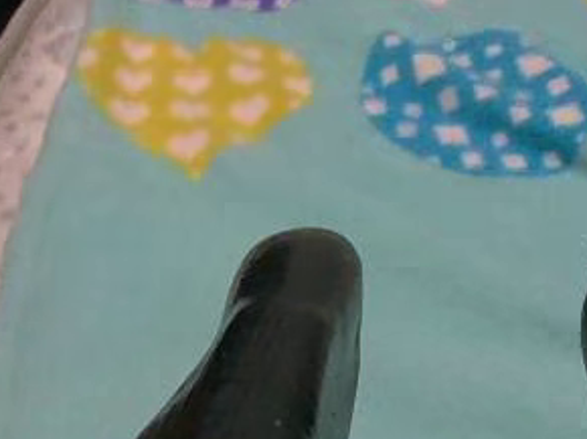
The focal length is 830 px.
Which has more distance from the camera: point (45, 211) or point (420, 359)?
point (45, 211)

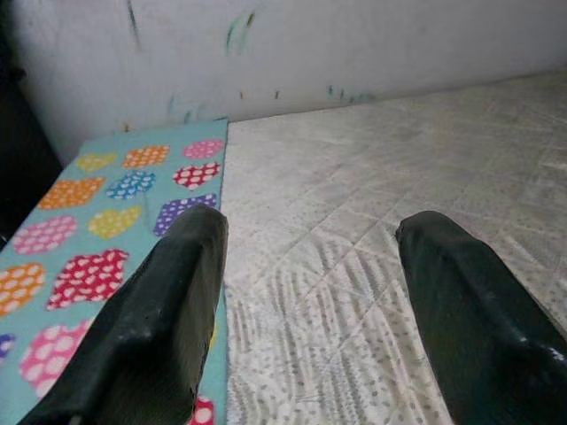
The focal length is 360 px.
Which has more distance from the camera: point (508, 282) or the mattress @ (328, 230)?
the mattress @ (328, 230)

